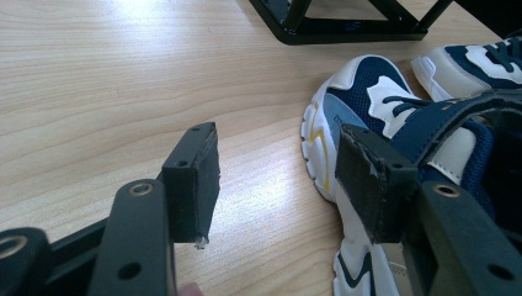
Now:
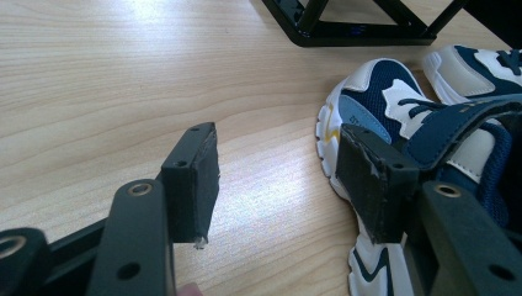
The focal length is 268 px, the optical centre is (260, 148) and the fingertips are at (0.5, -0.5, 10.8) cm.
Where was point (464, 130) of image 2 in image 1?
[445, 129]
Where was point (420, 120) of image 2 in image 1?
[404, 118]
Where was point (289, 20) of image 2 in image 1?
[275, 17]
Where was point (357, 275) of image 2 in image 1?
[341, 281]
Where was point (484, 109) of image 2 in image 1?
[466, 106]
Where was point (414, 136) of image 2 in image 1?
[396, 135]
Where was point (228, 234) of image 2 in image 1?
[216, 238]
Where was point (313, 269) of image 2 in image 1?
[295, 275]
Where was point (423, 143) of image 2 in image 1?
[405, 143]
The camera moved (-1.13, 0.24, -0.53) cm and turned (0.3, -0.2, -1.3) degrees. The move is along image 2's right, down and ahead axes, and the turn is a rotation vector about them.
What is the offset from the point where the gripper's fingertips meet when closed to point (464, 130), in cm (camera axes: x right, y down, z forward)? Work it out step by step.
Match in image 1: (445, 129)
Lens distortion: small
Without the rotation = (445, 129) rotated by (-0.3, 0.2, 1.3) degrees = (447, 135)
Shift in x = 447 - 464 = -17 px
Pixels from centre = 447 - 260 = 187 px
Depth = (focal length · move right - pixels from centre · move ahead) / shift = (268 · (-1.13) - 187 · (-0.53)) / (-17) = (-302.84 - (-99.11)) / (-17) = -203.73 / (-17) = 12.0 cm
Right of the camera = (x - centre x) · depth / focal length = (464 - 260) · 12.0 / 268 = 9.1 cm
Down from the camera = (y - centre y) · depth / focal length = (130 - 148) · 12.0 / 268 = -0.8 cm
From the fingertips = (right, down, depth) - fingertips = (9.1, -0.8, 12.0) - (0.5, -0.5, 10.8) = (8.6, -0.3, 1.2) cm
Between the fingers? no
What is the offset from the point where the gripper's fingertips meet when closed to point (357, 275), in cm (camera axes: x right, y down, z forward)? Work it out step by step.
Match in image 1: (341, 281)
Lens distortion: small
Without the rotation = (341, 281) rotated by (-0.3, 0.2, 1.3) degrees = (339, 285)
Shift in x = 339 - 357 = -18 px
Pixels from centre = 339 - 260 = 79 px
Depth = (focal length · move right - pixels from centre · move ahead) / shift = (268 · (-1.13) - 79 · (-0.53)) / (-18) = (-302.84 - (-41.87)) / (-18) = -260.97 / (-18) = 14.5 cm
Right of the camera = (x - centre x) · depth / focal length = (357 - 260) · 14.5 / 268 = 5.2 cm
Down from the camera = (y - centre y) · depth / focal length = (275 - 148) · 14.5 / 268 = 6.9 cm
From the fingertips = (right, down, depth) - fingertips = (5.2, 6.9, 14.5) - (0.5, -0.5, 10.8) = (4.7, 7.4, 3.7) cm
Between the fingers? no
